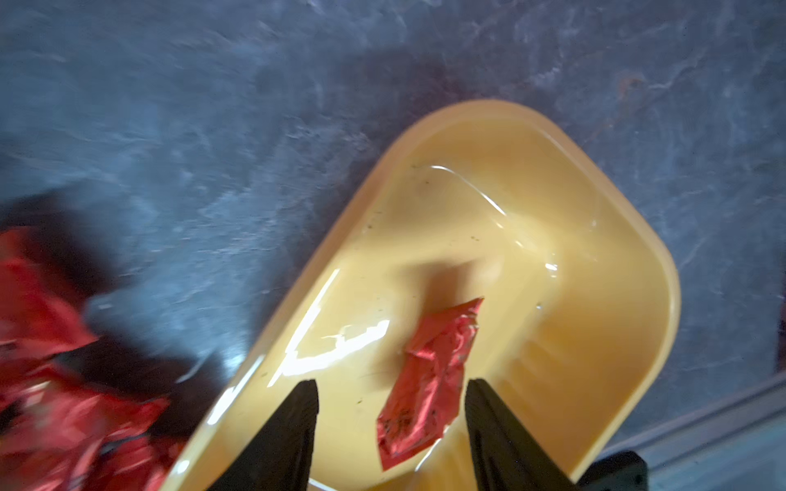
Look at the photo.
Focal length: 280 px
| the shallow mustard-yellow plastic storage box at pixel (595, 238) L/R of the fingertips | right |
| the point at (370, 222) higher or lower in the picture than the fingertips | higher |
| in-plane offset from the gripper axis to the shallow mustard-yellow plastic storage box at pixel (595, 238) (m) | right 0.104, up 0.027 |
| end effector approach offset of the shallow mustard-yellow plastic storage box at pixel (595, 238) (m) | 0.064 |
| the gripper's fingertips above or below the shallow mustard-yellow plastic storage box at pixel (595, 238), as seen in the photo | below |
